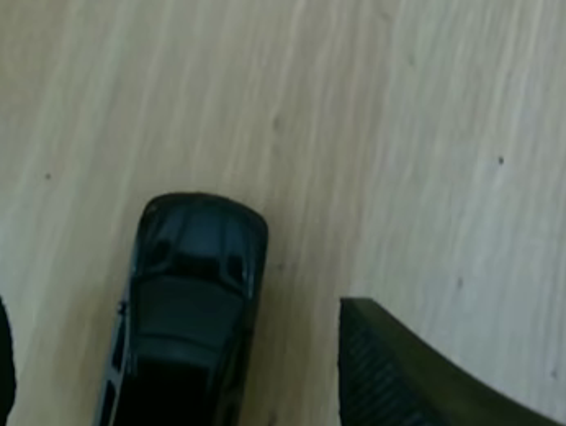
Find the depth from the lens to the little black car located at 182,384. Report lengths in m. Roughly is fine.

0.12 meters.

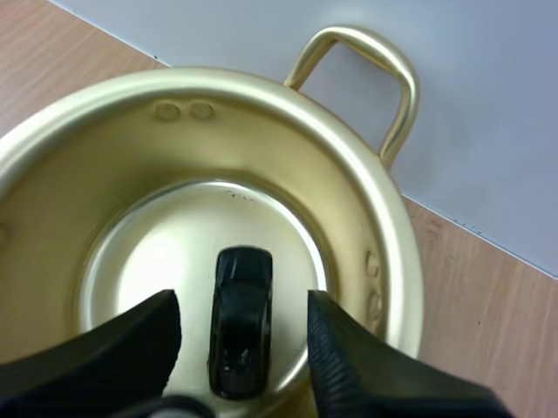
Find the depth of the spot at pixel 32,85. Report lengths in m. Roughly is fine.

0.22 meters.

